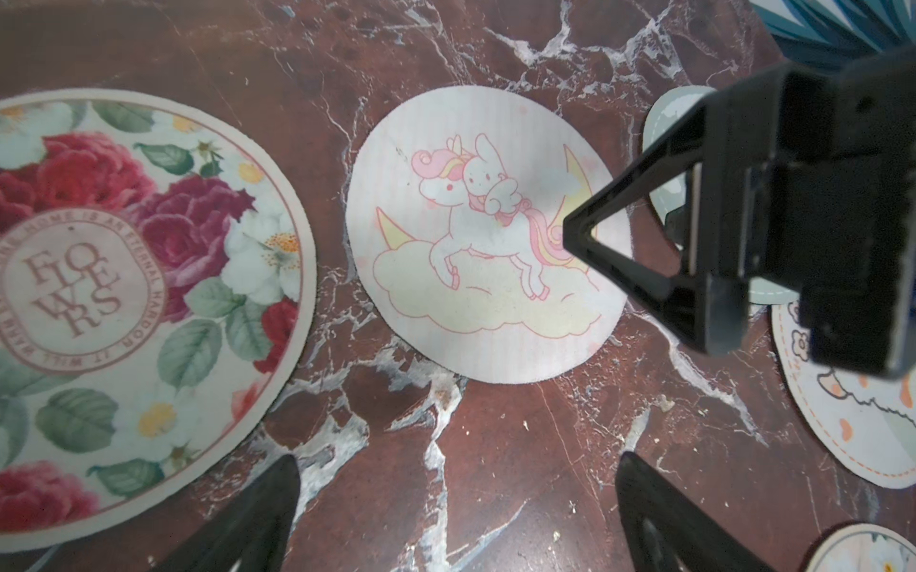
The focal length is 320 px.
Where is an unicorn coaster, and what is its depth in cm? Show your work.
Position in the image: (475, 169)
Edges: (464, 86), (500, 382)
Size in the image = sqrt((500 - 464)^2 + (382 - 86)^2) = 298 px
Real size: about 17.6 cm
Depth = focal length * real size / size in the image = 320 * 17.6 / 298 = 18.9 cm
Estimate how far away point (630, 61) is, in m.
0.263
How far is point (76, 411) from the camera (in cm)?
12.4
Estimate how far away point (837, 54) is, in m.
0.340
